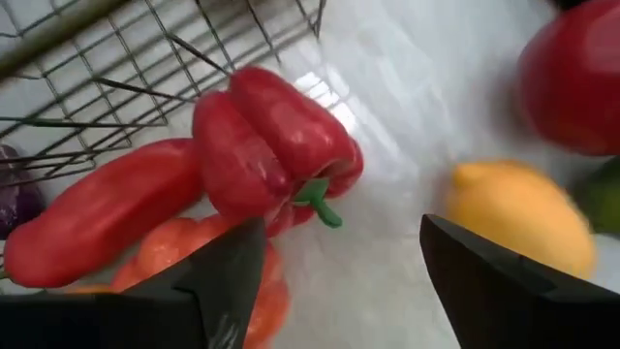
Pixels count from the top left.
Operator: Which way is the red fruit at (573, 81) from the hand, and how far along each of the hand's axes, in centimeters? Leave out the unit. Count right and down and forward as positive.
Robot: 10.2, -4.7, 4.4
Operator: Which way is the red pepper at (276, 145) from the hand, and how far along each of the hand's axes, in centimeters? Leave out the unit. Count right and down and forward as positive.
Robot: -2.4, -2.3, 2.5
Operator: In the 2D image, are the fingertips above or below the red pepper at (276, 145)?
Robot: below
